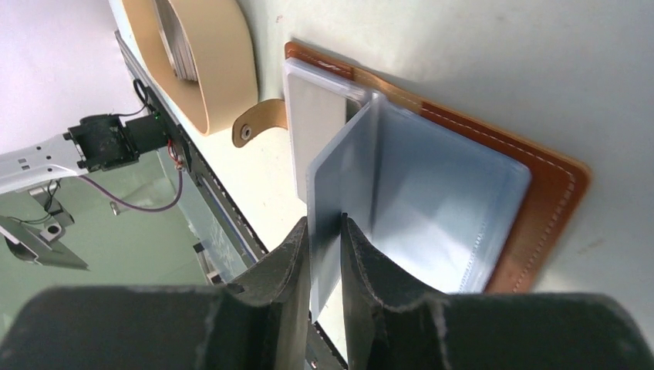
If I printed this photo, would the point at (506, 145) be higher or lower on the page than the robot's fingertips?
higher
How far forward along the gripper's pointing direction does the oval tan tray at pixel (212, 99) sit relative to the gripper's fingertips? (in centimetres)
9.8
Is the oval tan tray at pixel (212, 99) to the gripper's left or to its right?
left
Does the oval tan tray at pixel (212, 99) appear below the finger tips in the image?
no
